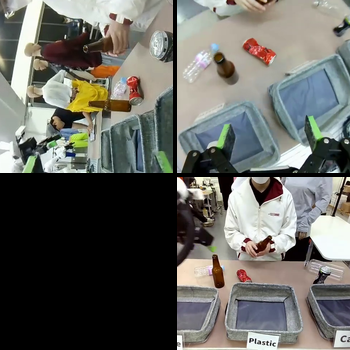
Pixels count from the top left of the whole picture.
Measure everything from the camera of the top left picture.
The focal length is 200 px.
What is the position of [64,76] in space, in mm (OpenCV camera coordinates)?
(-312, -144, 2944)

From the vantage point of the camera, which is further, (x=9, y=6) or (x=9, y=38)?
(x=9, y=38)

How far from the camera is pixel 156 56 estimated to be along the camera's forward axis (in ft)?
1.25

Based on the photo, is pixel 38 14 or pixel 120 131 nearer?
pixel 120 131

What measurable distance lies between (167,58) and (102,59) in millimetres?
2300

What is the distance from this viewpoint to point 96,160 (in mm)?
2448

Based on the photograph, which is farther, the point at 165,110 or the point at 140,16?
the point at 140,16

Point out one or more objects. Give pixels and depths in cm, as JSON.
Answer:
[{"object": "red can", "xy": [134, 90], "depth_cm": 79.9}, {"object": "Can basket", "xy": [172, 128], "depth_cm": 43.8}]

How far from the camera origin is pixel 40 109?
5554mm

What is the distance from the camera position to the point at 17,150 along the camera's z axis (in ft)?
2.50

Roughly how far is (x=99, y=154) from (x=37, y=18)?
4645 mm

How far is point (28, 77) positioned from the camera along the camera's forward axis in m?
5.57

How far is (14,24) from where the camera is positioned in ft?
17.79

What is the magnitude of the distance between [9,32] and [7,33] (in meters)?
0.07

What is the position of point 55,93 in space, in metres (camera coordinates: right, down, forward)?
(-0.429, 0.086, 2.791)

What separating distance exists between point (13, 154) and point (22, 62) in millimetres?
5135

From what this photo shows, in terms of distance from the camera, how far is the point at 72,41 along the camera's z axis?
228.5 cm

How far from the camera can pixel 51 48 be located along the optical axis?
2178mm
